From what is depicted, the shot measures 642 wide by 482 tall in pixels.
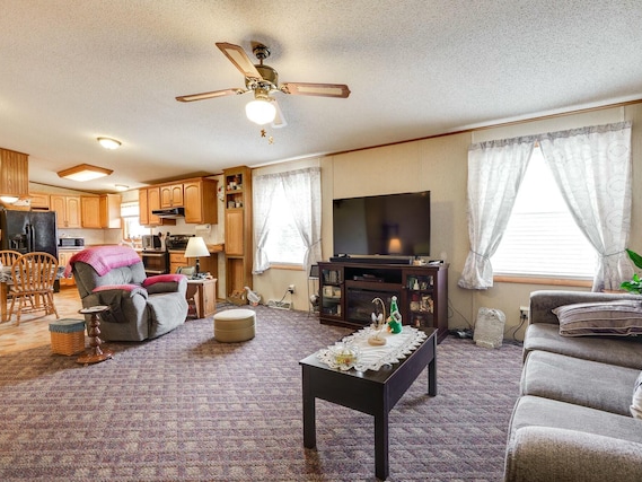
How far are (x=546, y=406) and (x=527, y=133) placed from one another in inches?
114

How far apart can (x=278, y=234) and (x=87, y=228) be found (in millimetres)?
5454

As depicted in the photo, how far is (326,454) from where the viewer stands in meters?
1.69

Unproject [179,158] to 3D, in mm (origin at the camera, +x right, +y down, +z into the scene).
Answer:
(-2162, -1264, 4917)

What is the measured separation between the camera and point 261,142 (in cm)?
418

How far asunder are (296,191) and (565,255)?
334 centimetres

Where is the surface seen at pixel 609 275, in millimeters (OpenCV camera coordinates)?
(2572, 310, 2895)

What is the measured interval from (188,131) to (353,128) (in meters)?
1.95

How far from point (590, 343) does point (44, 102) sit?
4.97 m

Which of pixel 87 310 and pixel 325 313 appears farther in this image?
pixel 325 313

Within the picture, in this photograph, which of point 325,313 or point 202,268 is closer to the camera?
point 325,313

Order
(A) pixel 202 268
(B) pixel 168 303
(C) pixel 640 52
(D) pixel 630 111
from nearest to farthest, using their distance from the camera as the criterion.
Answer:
(C) pixel 640 52
(D) pixel 630 111
(B) pixel 168 303
(A) pixel 202 268

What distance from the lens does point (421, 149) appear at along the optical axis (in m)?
3.89

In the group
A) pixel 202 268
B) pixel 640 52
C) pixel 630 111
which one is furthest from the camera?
pixel 202 268

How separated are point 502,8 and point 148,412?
3.23 metres

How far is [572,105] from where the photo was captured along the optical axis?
2.95m

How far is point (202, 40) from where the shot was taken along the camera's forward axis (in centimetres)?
213

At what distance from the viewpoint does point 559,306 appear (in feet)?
7.68

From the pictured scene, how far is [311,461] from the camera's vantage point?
1641 millimetres

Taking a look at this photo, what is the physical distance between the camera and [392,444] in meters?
1.76

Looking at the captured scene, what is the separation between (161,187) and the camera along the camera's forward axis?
6.12 meters

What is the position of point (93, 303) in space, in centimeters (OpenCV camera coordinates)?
(-238, 65, 334)
